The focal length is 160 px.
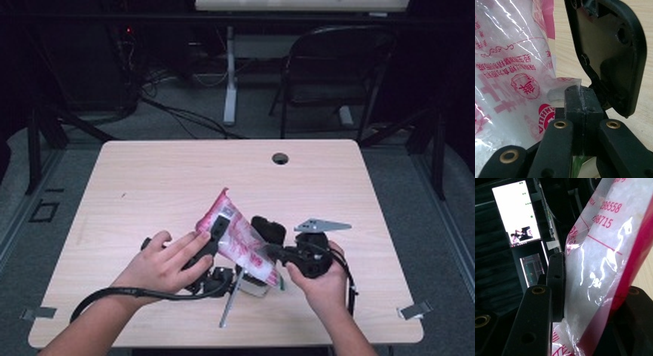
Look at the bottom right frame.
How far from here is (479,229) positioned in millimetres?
2518

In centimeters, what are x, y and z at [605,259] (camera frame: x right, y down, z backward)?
(1.8, -0.3, -7.0)

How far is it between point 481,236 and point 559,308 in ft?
9.127

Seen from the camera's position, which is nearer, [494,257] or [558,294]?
[558,294]

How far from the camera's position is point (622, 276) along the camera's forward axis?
63 millimetres

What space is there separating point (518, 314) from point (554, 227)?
1350 mm

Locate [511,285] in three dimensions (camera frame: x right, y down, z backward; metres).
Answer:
(-0.816, 0.292, -2.485)

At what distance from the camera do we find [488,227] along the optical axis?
252.0 centimetres

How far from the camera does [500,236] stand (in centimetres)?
250.8

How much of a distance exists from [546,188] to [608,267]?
1440 mm

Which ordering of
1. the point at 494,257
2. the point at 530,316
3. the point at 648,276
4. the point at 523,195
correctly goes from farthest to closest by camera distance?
the point at 494,257
the point at 523,195
the point at 648,276
the point at 530,316

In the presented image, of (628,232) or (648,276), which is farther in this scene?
(648,276)

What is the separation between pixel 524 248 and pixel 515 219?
356 mm

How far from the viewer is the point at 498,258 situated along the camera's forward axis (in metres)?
2.489

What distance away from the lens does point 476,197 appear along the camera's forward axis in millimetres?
2573

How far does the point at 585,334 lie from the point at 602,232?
4.9 centimetres

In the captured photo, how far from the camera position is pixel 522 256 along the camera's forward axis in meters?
1.958

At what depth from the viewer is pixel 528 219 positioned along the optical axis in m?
1.884

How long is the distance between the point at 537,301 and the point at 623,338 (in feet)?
0.137

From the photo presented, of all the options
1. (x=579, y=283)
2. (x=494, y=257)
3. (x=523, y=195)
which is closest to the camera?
(x=579, y=283)

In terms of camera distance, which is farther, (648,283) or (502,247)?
(502,247)

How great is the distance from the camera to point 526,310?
0.064 meters

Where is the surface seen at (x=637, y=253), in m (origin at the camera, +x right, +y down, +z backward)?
(0.028, -0.005, -0.060)
